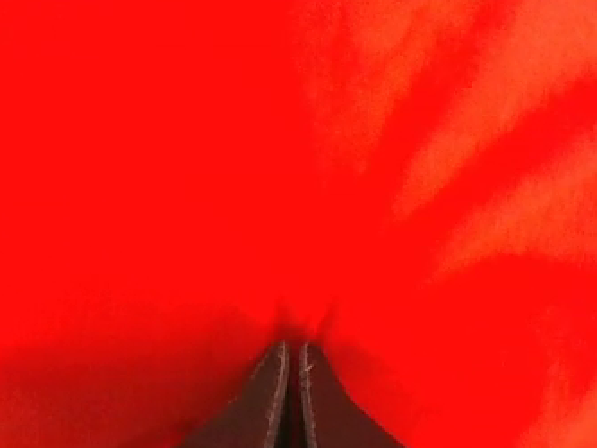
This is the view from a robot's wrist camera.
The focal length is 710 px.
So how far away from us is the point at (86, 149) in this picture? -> 13.5 cm
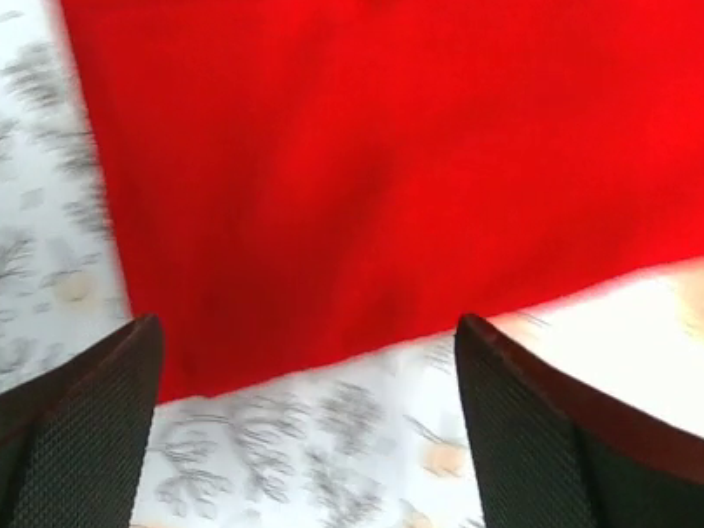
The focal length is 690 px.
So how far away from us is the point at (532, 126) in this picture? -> 20.0 cm
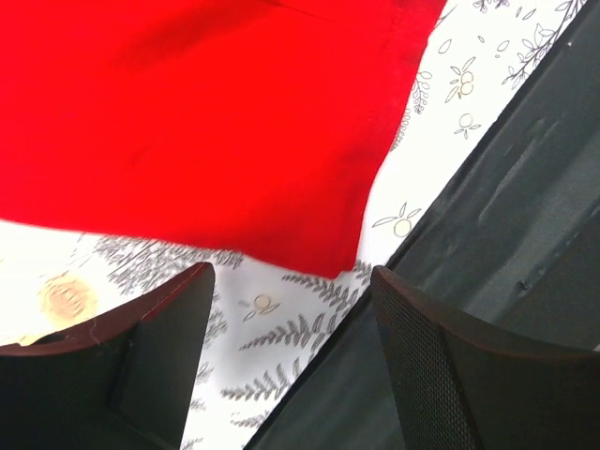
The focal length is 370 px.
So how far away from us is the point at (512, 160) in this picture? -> 15.9 cm
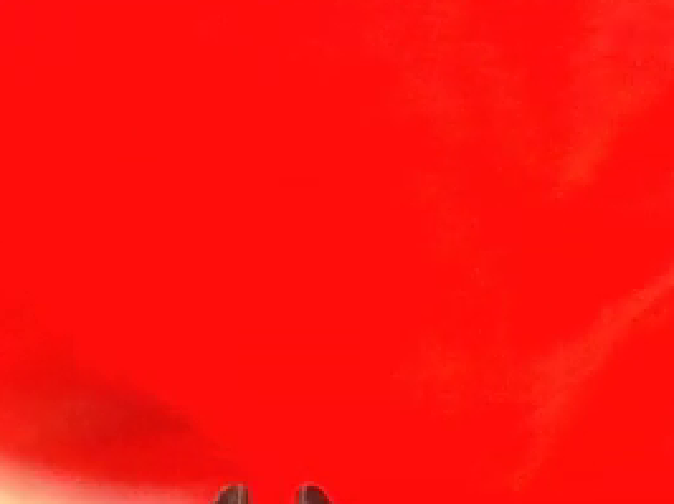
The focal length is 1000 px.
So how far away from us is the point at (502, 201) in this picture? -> 23.2 cm
